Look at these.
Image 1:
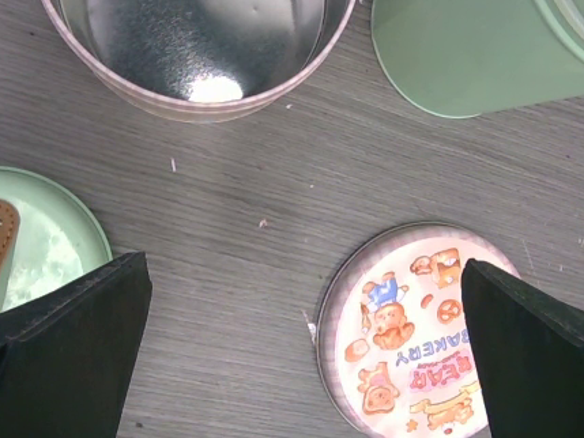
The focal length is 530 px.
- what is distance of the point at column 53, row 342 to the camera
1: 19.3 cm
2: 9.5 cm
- 2
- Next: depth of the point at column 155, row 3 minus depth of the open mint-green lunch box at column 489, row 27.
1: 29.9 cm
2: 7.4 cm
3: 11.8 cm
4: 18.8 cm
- 2
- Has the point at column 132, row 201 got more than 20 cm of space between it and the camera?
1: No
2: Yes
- 2
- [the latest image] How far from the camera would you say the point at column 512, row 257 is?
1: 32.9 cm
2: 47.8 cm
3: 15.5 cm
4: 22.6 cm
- 1
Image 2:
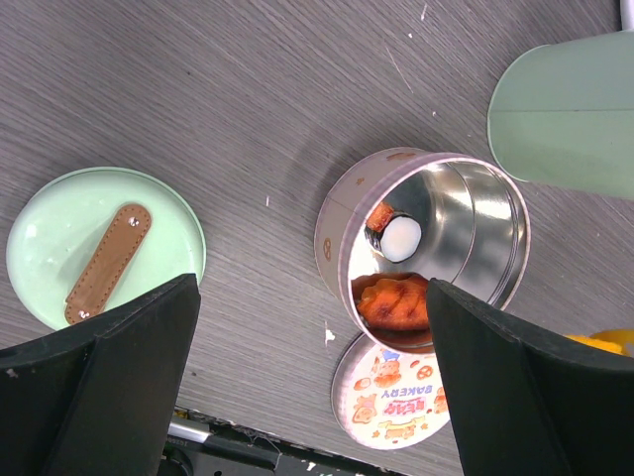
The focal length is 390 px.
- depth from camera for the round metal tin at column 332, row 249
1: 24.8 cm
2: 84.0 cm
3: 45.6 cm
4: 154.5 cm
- 1
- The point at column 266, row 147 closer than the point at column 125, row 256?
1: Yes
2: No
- 2
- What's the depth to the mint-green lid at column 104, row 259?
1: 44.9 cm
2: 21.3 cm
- 2
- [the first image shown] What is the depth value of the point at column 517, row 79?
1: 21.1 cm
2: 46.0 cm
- 1
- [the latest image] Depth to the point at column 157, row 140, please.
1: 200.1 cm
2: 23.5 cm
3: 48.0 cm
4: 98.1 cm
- 2
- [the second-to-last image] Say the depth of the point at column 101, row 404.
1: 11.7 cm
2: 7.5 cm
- 1
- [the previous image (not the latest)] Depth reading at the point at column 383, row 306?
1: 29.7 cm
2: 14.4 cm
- 1
